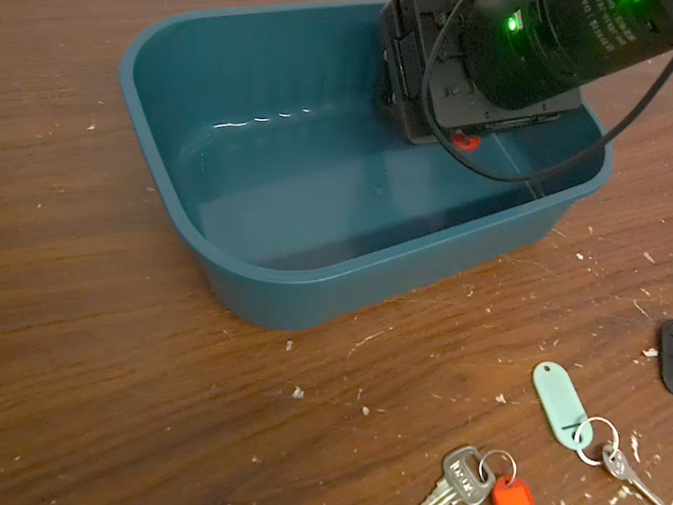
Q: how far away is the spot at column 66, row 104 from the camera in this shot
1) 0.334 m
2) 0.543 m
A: 1
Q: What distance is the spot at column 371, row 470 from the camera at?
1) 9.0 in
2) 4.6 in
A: 1
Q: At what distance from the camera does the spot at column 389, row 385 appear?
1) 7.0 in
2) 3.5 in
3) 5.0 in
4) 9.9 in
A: 4
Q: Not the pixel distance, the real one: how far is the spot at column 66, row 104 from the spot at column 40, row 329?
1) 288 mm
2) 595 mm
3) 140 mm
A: 3
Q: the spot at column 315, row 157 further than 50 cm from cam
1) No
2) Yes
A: 1
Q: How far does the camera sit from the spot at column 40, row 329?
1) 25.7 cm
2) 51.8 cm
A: 1
